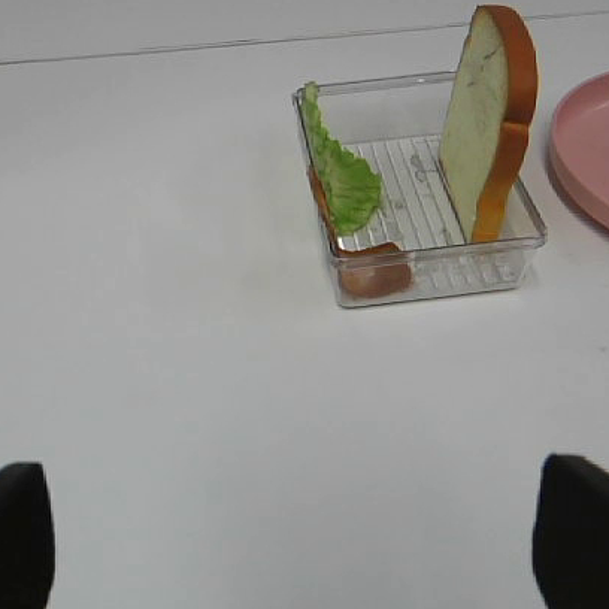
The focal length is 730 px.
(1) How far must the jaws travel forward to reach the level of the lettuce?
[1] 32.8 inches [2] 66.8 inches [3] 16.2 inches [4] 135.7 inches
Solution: 3
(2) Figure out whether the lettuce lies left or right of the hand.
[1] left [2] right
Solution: 2
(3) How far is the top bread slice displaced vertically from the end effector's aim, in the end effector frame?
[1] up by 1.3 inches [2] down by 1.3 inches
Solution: 1
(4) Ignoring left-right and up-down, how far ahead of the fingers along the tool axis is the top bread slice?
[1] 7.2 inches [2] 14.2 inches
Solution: 2
